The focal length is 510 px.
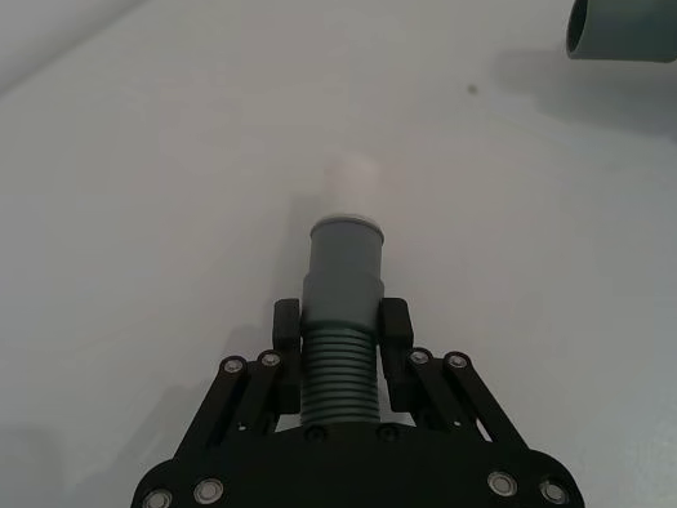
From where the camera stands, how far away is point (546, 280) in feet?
0.636

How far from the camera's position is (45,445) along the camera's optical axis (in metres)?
0.159

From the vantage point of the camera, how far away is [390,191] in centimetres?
20.8

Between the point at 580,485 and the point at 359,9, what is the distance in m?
0.233

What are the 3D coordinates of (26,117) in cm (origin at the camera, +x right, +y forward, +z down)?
(-14.1, 22.4, -6.2)

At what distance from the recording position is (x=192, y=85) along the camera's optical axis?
0.234 metres

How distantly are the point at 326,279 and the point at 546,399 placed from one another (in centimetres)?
8.5

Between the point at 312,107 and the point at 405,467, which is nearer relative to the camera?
the point at 405,467

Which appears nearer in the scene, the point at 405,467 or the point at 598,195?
the point at 405,467

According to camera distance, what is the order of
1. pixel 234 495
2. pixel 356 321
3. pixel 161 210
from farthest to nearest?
1. pixel 161 210
2. pixel 356 321
3. pixel 234 495

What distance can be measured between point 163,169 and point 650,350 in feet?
0.658

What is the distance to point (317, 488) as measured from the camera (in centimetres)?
9.8

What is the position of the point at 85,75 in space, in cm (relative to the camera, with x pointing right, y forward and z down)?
(-12.0, 23.7, -8.5)

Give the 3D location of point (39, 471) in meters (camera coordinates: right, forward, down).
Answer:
(-0.095, 0.156, 0.069)

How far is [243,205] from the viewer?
0.671ft

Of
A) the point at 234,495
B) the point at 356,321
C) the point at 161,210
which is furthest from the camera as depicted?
the point at 161,210

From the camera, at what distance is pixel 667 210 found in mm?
217

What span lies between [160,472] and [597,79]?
258mm

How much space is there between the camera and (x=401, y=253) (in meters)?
0.195

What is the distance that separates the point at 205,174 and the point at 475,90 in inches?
5.10

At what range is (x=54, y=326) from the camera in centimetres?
17.8

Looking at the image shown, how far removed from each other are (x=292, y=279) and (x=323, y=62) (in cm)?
11.3

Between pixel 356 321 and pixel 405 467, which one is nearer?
pixel 405 467
